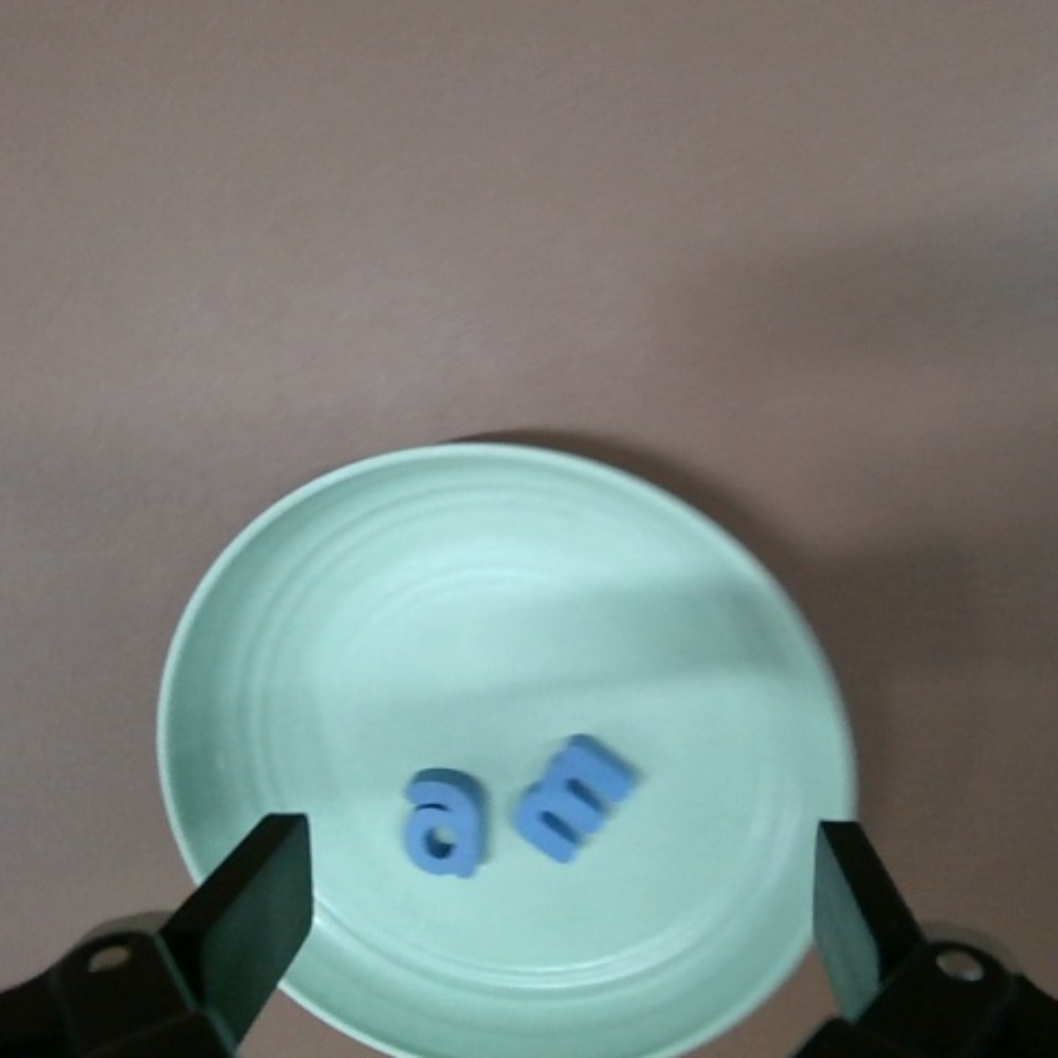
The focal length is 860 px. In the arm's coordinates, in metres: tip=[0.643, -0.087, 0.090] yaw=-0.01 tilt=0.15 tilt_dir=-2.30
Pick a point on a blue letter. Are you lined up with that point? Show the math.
Blue letter: at (442, 829)
Going straight down, the gripper lands at: (615, 686)
Error right in the picture ≈ -0.056 m
Error up in the picture ≈ -0.050 m
Picture right, in the arm's axes = (cos(yaw), sin(yaw)) = (cos(-0.01), sin(-0.01)) = (1.000, -0.010)
Picture up, in the arm's axes = (-sin(yaw), cos(yaw)) = (0.010, 1.000)
Move = error right × picture right + error up × picture up = -0.056 × (1.000, -0.010) + (-0.050) × (0.010, 1.000) = (-0.057, -0.049) m
Goal = tip + move = (0.643, -0.087) + (-0.057, -0.049) = (0.586, -0.136) m
Distance to move = √((-0.057)² + (-0.049)²) = 0.075 m
Lined up (within 0.02 m)? 0.075 ≥ 0.02, so no
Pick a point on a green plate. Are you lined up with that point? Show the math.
Green plate: at (442, 606)
Going straight down, the gripper lands at: (615, 686)
Error right in the picture ≈ -0.051 m
Error up in the picture ≈ 0.024 m
Picture right, in the arm's axes = (cos(yaw), sin(yaw)) = (cos(-0.01), sin(-0.01)) = (1.000, -0.010)
Picture up, in the arm's axes = (-sin(yaw), cos(yaw)) = (0.010, 1.000)
Move = error right × picture right + error up × picture up = -0.051 × (1.000, -0.010) + 0.024 × (0.010, 1.000) = (-0.051, 0.025) m
Goal = tip + move = (0.643, -0.087) + (-0.051, 0.025) = (0.592, -0.062) m
Distance to move = √((-0.051)² + 0.025²) = 0.057 m
Lined up (within 0.02 m)? 0.057 ≥ 0.02, so no
